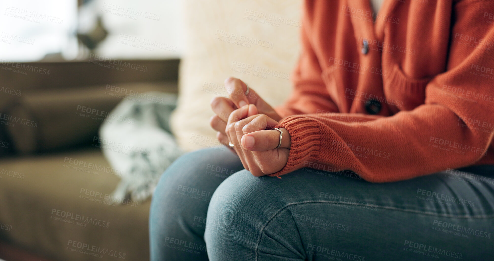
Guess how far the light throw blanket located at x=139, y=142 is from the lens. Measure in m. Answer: 1.37
